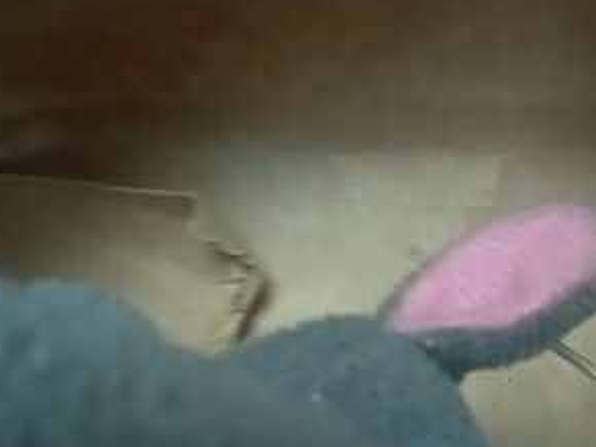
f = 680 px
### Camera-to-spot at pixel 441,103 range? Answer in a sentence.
From the lens, the spot at pixel 441,103 is about 14.9 cm away.

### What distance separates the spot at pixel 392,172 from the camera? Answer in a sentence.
In this image, the depth of the spot at pixel 392,172 is roughly 15.2 cm.

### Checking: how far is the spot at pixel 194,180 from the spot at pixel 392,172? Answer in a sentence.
The Euclidean distance from the spot at pixel 194,180 to the spot at pixel 392,172 measures 4.5 cm.

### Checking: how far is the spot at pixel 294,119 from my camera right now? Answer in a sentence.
Along the camera's viewing axis, the spot at pixel 294,119 is 15.4 cm out.

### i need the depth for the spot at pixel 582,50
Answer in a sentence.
The distance between the camera and the spot at pixel 582,50 comes out to 13.6 cm.

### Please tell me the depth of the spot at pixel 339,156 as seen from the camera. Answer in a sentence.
The depth of the spot at pixel 339,156 is 15.4 cm.

